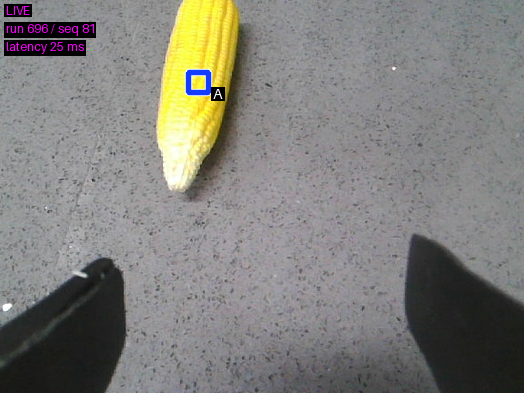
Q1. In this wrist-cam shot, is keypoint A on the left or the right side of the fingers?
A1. left

